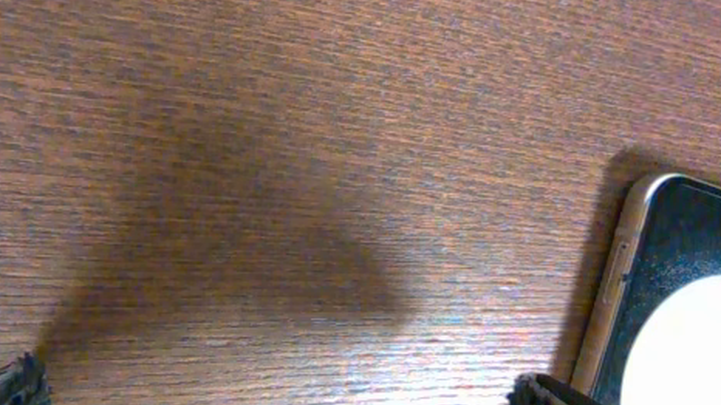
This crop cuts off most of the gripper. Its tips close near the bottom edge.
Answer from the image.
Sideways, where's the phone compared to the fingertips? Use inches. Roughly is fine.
4 to the right
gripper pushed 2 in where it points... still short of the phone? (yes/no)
no
